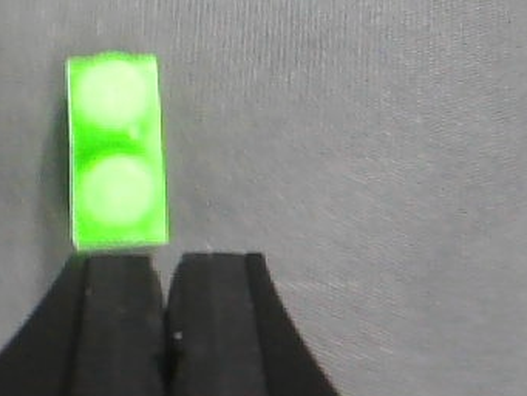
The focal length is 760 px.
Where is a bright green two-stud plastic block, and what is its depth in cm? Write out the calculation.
Location: (116, 150)
Endpoints: (70, 152), (164, 148)
Apparent size = √((164 - 70)² + (152 - 148)²) = 94 px
Real size ≈ 3.2 cm
Distance from the camera = focal length × real size / apparent size = 760 × 3.2 / 94 = 25.9 cm
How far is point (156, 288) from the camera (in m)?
0.10
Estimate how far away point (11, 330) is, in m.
0.27
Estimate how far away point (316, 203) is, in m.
0.30
